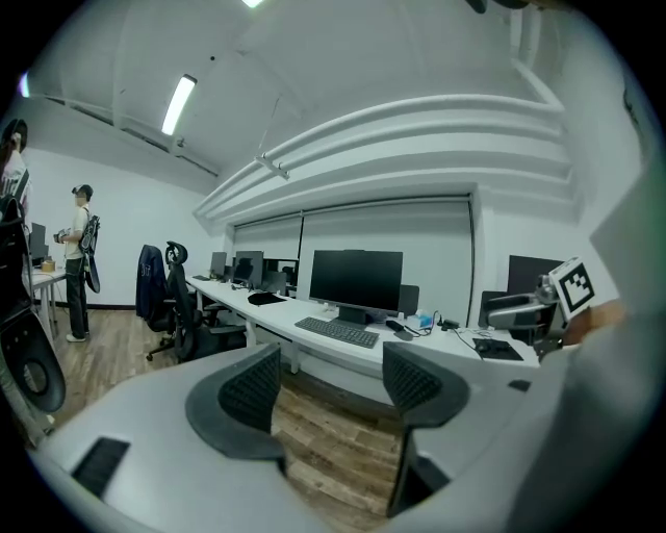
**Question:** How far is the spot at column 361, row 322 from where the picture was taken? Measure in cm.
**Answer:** 91.3

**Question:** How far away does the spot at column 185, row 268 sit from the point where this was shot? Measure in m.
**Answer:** 2.686

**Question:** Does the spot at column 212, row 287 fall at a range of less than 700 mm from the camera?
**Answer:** no

